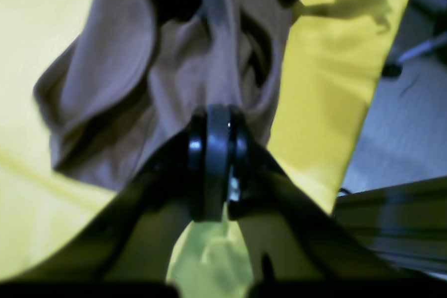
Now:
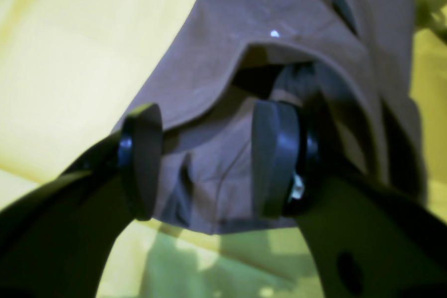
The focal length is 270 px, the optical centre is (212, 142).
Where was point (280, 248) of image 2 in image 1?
hidden
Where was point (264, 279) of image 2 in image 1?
hidden
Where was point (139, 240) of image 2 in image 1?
out of view
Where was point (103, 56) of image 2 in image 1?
[10, 11]
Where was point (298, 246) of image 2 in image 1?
hidden
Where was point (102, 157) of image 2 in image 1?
on the gripper
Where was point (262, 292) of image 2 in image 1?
hidden
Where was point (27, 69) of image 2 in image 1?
out of view
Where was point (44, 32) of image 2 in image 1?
out of view
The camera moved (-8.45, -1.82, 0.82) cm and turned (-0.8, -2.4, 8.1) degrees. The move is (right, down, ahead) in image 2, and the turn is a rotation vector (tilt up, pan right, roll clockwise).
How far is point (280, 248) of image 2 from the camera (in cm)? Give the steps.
Same point in image 1: hidden, so can't triangulate
Depth ≈ 17.4 cm
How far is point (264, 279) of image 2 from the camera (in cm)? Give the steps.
Same point in image 1: hidden, so can't triangulate
Depth ≈ 16.8 cm
